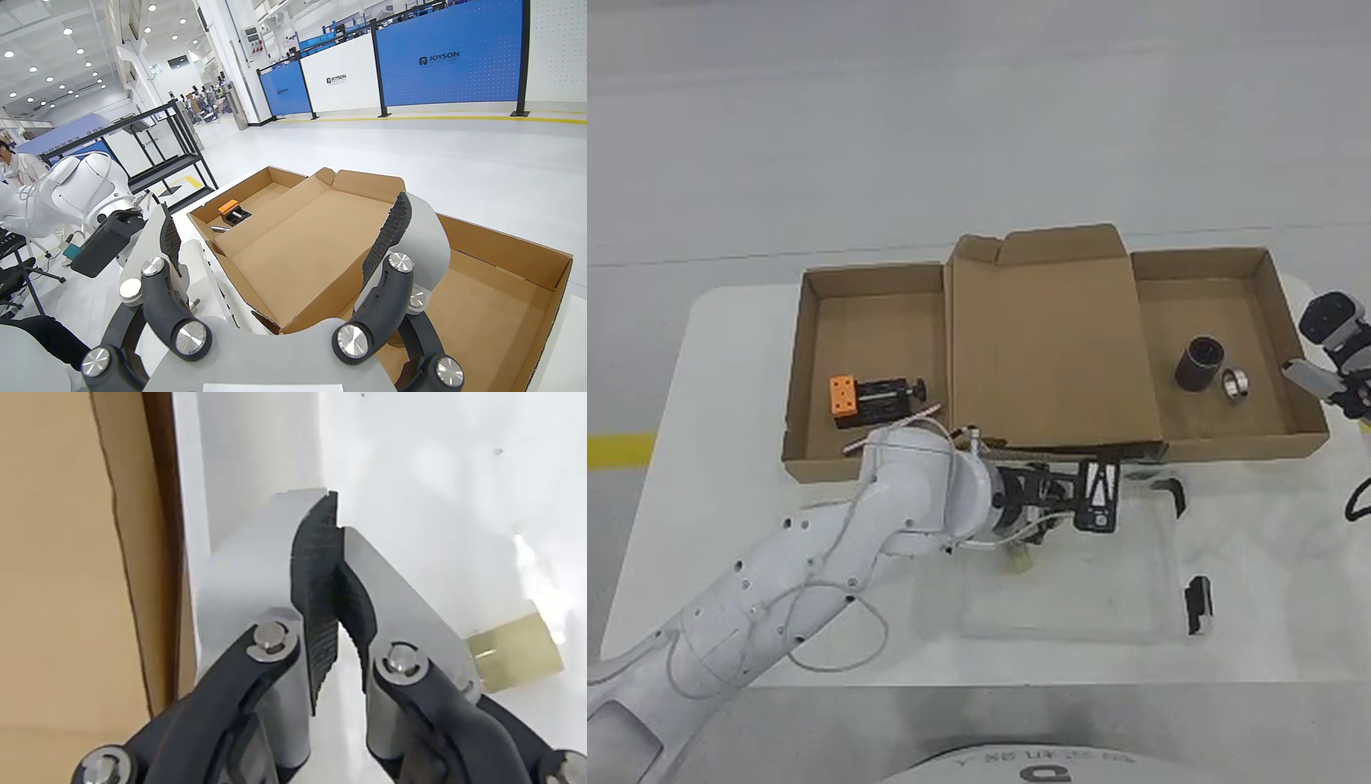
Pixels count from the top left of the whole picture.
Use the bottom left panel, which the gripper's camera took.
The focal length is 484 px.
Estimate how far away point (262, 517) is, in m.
0.116
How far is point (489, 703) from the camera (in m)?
0.084
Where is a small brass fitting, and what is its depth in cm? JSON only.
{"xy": [517, 651], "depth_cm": 20.4}
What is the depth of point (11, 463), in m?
0.230
